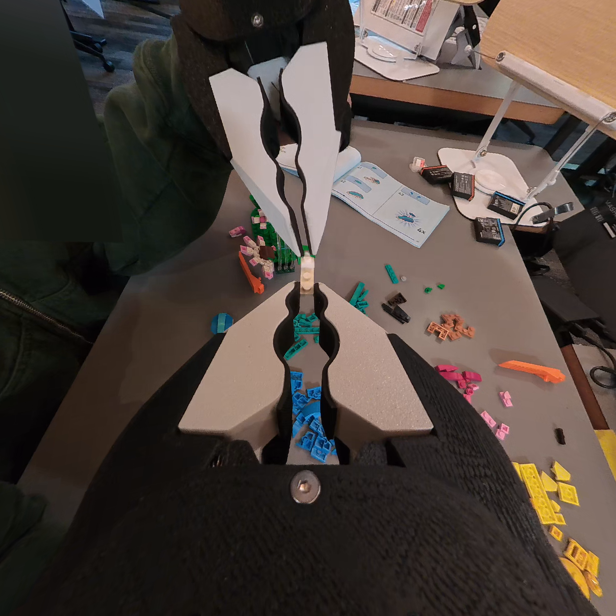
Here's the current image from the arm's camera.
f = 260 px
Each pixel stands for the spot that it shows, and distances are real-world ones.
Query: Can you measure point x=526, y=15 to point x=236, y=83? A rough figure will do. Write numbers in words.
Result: fifty-four centimetres
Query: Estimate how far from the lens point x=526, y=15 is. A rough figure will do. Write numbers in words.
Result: thirty-eight centimetres
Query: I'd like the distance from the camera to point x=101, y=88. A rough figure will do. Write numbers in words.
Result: one hundred ninety-three centimetres
